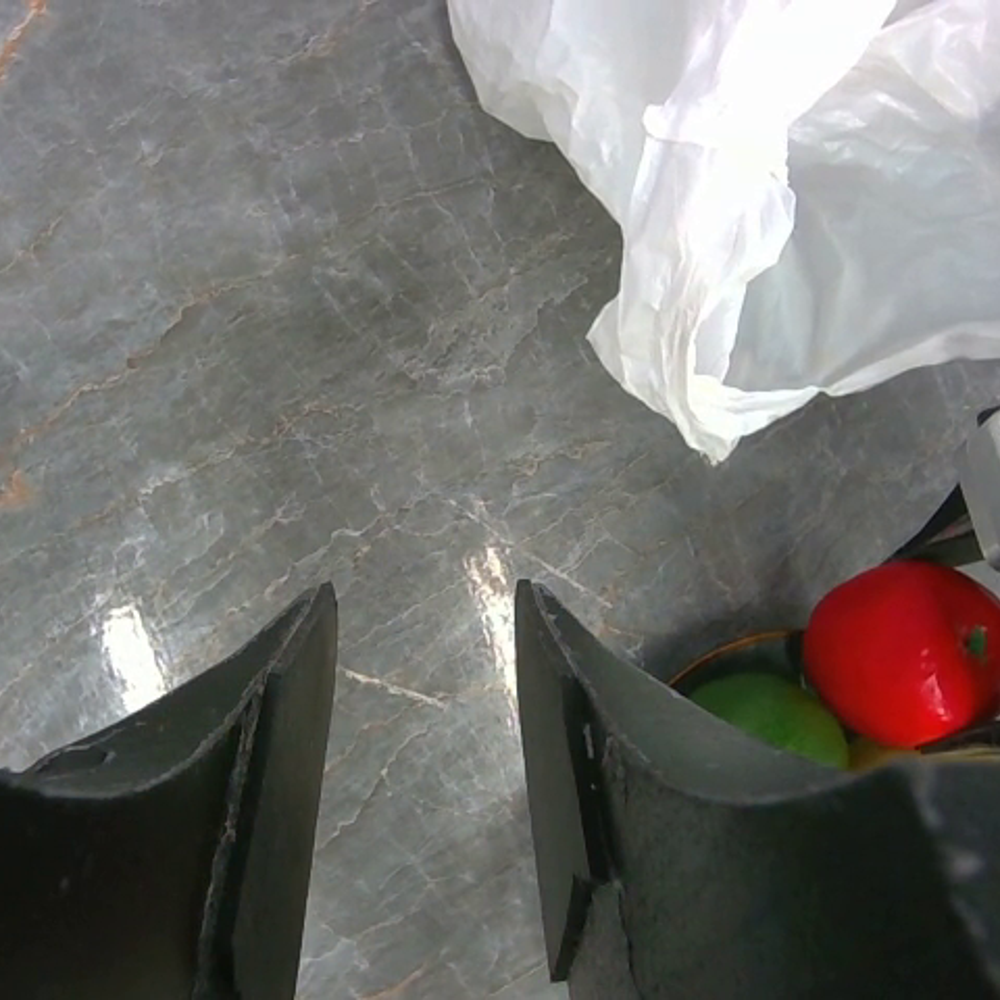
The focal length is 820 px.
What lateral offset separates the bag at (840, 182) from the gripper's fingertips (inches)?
Right by 7.9 in.

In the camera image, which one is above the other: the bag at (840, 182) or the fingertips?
The bag at (840, 182).

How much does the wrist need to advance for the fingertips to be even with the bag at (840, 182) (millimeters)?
291 mm.

